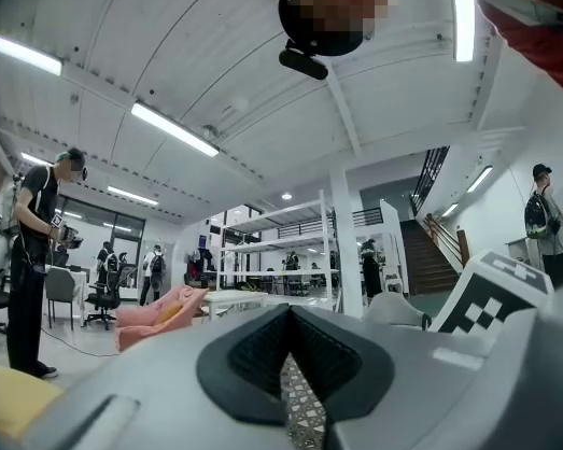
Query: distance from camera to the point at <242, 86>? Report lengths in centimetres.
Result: Around 142.5 centimetres.
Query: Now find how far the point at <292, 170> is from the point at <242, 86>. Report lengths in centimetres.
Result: Looks like 173.0 centimetres.
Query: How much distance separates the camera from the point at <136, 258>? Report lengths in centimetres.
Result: Maybe 379.2 centimetres.
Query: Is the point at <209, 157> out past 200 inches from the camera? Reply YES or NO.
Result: NO
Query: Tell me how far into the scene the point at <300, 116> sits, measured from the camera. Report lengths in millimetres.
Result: The depth is 1848 millimetres.
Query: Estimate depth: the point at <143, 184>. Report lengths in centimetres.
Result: 302.3 centimetres.
